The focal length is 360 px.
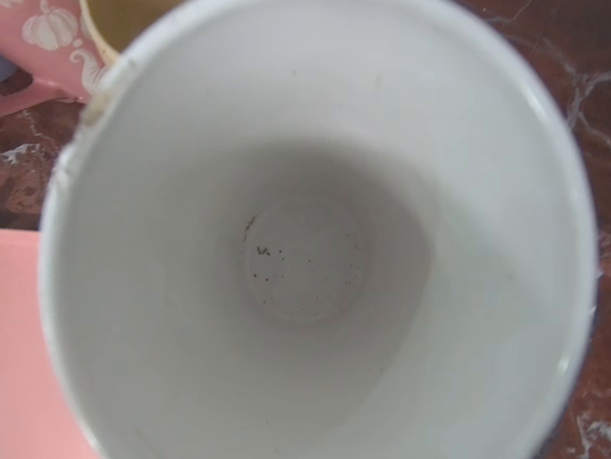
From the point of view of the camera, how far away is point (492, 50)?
0.05 metres

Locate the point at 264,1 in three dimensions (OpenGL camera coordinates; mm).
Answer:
(-6, 30, -53)

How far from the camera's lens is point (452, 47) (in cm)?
5.3

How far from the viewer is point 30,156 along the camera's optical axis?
0.26 meters

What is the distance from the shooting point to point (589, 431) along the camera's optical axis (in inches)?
7.87

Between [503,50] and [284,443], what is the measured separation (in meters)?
0.07

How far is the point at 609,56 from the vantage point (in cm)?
22.7

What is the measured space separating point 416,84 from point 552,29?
23.8 centimetres

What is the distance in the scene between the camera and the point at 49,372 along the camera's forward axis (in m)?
0.23

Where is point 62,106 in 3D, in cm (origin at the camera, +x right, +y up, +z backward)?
(-17.5, 8.2, -26.2)

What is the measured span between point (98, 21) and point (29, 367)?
0.689 ft

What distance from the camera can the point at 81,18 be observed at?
194 millimetres

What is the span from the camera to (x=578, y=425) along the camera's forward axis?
201mm

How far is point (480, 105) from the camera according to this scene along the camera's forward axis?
2.21 inches

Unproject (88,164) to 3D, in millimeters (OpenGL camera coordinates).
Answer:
(-32, 9, -53)

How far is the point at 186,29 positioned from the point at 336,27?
0.02 metres

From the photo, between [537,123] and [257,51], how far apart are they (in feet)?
0.14
